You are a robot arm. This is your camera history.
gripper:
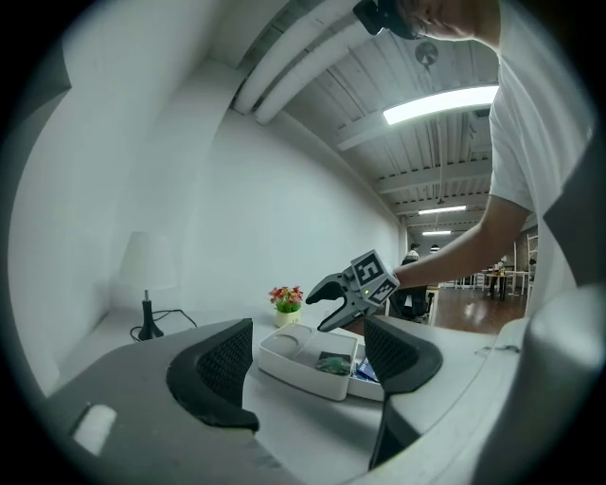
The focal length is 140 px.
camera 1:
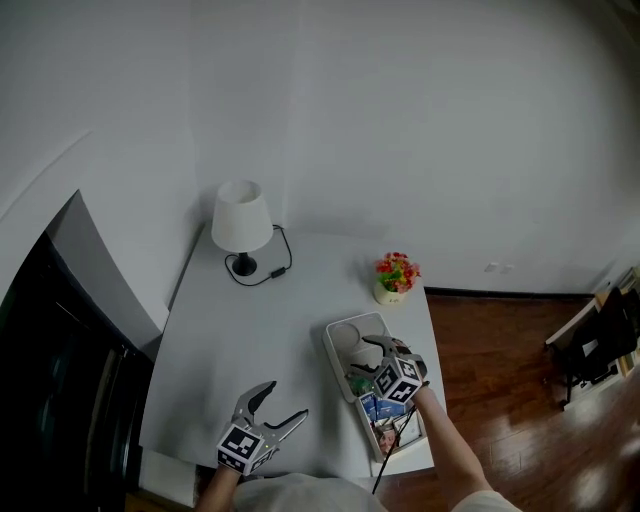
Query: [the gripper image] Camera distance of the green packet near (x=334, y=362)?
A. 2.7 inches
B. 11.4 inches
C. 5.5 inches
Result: B
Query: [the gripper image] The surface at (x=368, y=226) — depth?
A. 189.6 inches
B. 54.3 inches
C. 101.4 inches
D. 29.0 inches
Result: C
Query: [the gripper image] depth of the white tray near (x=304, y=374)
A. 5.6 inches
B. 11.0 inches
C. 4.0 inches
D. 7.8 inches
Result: B
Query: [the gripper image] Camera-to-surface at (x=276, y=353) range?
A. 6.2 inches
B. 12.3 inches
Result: B
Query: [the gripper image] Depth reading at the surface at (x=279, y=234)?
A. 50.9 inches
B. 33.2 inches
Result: A
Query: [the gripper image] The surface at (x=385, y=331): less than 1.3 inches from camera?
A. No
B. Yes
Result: A
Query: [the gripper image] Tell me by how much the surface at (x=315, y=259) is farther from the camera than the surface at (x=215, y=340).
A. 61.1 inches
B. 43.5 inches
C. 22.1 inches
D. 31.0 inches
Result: A
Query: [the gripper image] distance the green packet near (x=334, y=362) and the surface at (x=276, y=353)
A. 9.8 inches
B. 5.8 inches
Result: B
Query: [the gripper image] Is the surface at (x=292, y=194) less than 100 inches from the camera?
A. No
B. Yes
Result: B
